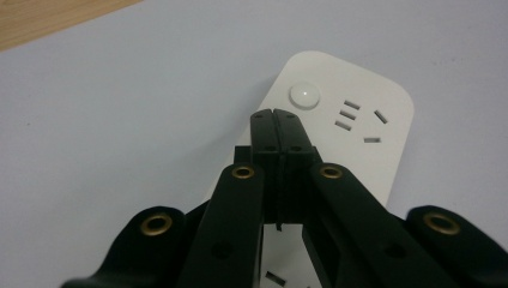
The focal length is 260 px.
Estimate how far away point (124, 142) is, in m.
0.150
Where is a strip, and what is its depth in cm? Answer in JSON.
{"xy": [360, 156], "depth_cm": 11.6}
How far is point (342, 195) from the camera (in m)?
0.064
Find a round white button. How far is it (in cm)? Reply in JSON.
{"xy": [304, 94], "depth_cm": 12.7}
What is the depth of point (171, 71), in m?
0.172
